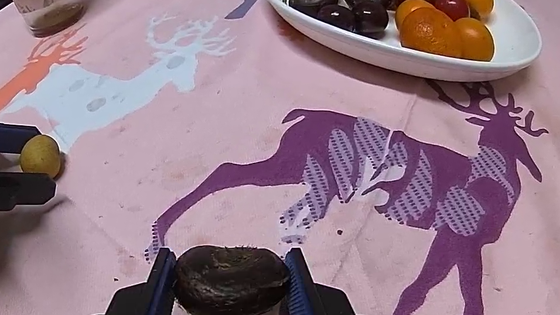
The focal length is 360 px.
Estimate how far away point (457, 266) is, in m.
0.134
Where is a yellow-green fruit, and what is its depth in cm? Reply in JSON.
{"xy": [41, 156], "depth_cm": 18.3}
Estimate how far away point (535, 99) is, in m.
0.196
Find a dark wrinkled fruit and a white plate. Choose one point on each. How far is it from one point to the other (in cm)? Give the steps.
Dark wrinkled fruit: at (224, 285), depth ≈ 9.9 cm
White plate: at (516, 37), depth ≈ 22.6 cm
Difference in the image plane ≈ 29.1 cm
Depth difference = 22.6 - 9.9 = 12.7 cm
Straight-line distance = √(difference in the image plane² + depth difference²) = √(29.1² + 12.7²) = 31.8 cm
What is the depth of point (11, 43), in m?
0.333
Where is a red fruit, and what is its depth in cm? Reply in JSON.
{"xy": [451, 4], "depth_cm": 21.4}
